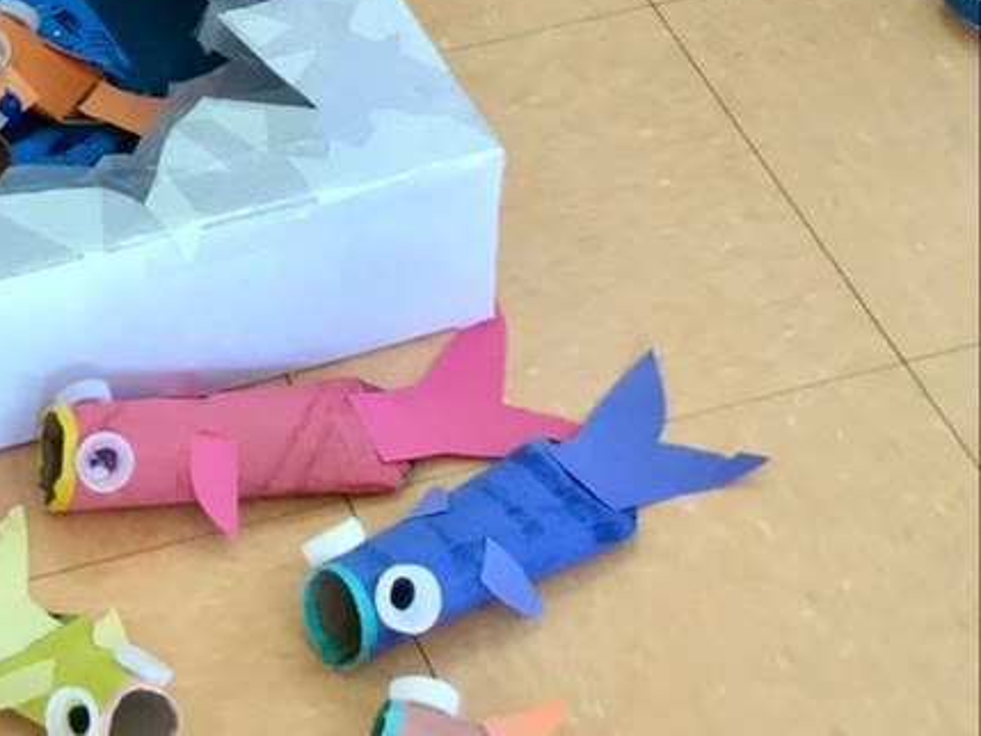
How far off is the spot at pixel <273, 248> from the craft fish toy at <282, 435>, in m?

The distance is about 0.09 m.

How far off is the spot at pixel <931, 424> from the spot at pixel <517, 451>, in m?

The distance is about 0.21 m.

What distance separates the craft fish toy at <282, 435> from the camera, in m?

I'd estimate 2.00 m.

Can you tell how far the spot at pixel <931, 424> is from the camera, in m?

The spot at pixel <931, 424> sits about 2.04 m away.

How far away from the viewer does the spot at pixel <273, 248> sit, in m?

2.00 m or so.

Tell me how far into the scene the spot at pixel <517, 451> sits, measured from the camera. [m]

About 2.01 m from the camera.

